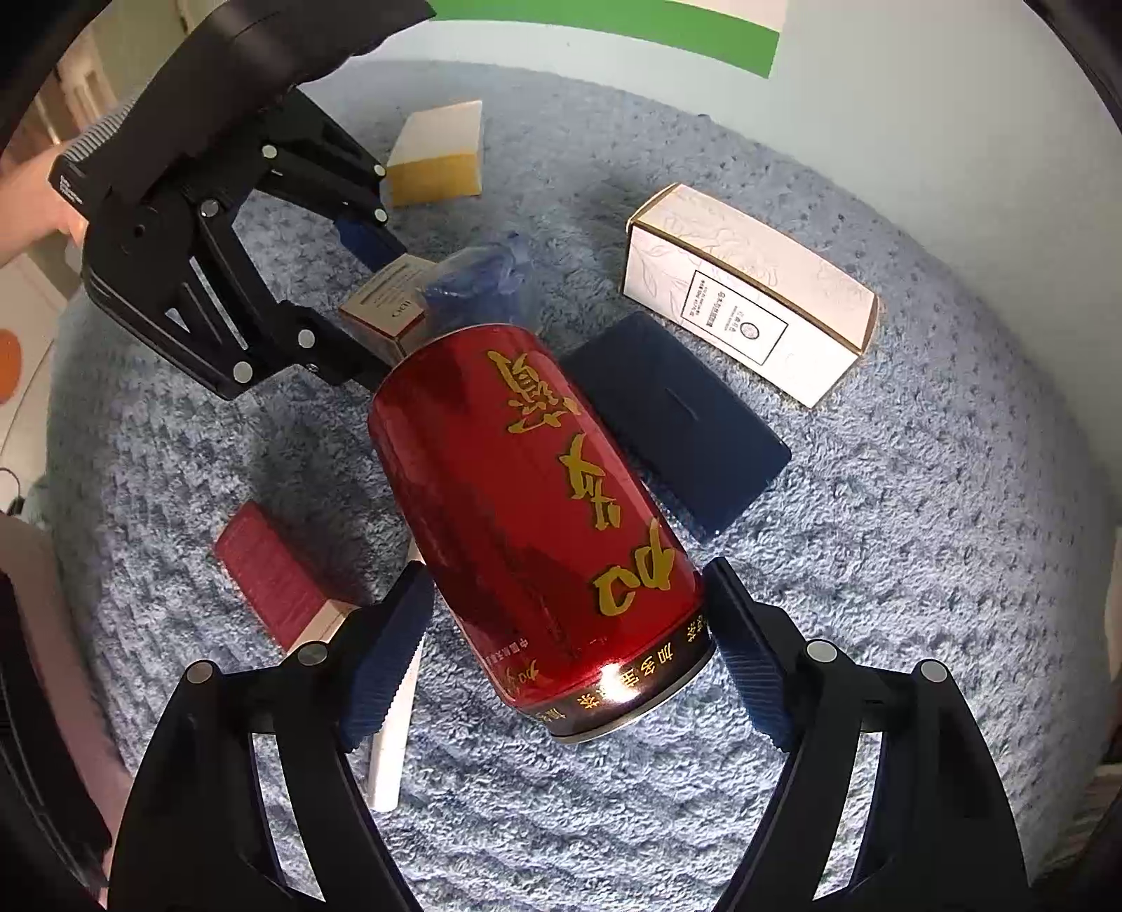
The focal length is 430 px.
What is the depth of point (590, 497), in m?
0.096
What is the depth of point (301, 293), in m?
0.213
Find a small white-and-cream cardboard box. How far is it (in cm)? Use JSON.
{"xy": [707, 267], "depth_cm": 15.6}
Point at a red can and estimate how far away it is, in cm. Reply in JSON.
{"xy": [566, 581], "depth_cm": 8.8}
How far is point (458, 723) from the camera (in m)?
0.133
